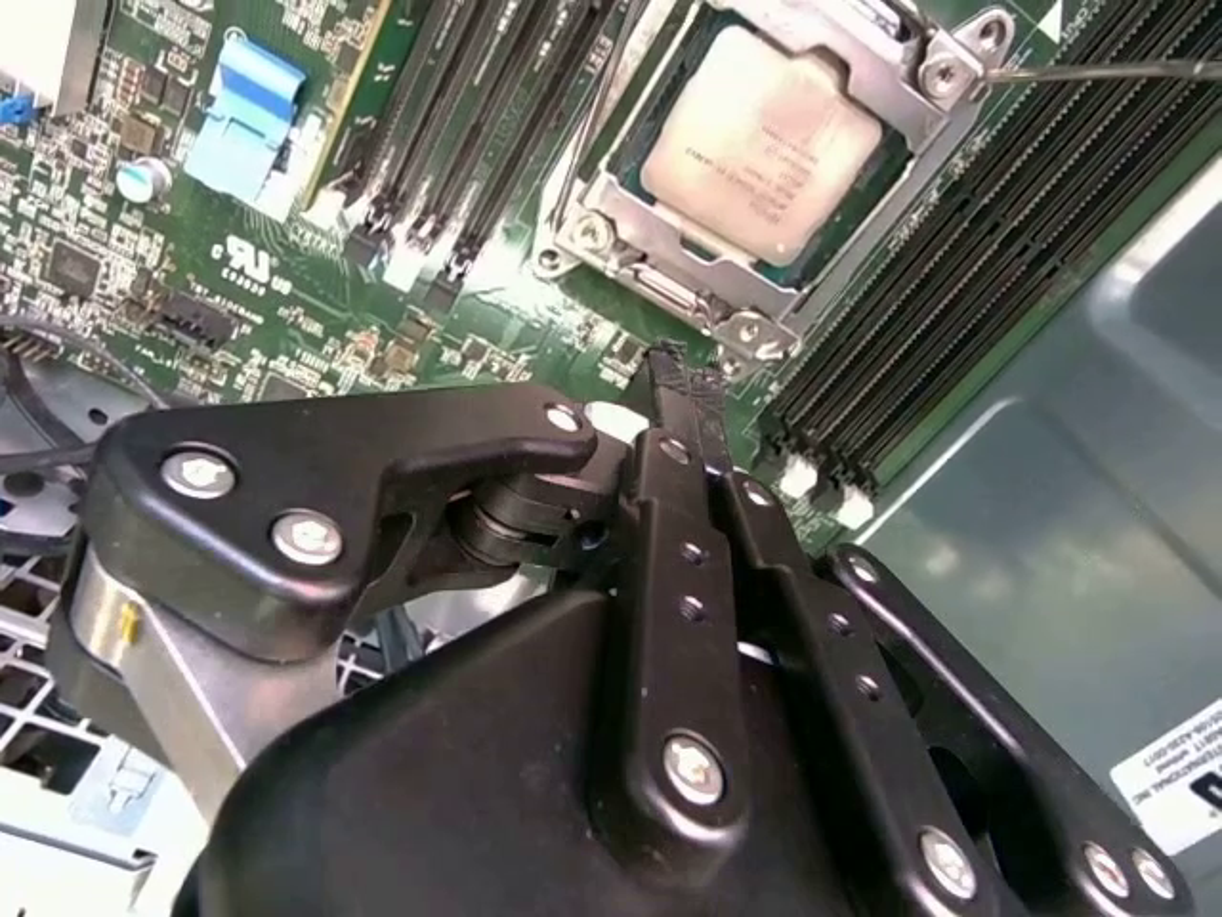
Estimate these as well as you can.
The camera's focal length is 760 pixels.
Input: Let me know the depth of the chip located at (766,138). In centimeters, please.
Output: 16.6 cm
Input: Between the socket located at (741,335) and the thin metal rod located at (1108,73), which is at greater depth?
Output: The socket
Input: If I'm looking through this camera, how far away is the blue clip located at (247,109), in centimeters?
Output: 16.8 cm
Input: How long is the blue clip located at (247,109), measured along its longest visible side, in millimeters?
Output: 32 mm
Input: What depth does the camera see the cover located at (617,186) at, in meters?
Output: 0.173 m
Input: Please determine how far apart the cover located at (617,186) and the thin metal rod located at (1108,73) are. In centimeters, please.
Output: 9.5 cm
